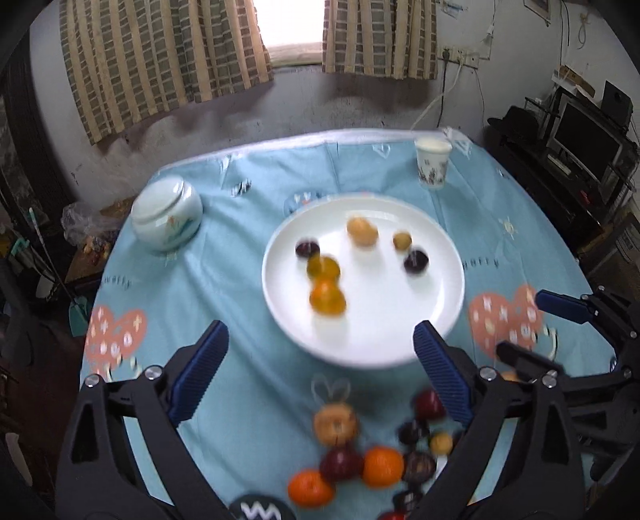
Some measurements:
Give the depth of pixel (x=442, y=371) relative to the camera.
a. 8.0 centimetres b. 4.1 centimetres
a

Give the depth of pixel (x=204, y=265) relative to the camera.
a. 6.5 centimetres b. 34.0 centimetres c. 19.5 centimetres d. 11.2 centimetres
b

Give the depth of pixel (x=155, y=214) relative to the camera.
a. 64.0 centimetres b. 44.8 centimetres c. 31.3 centimetres
c

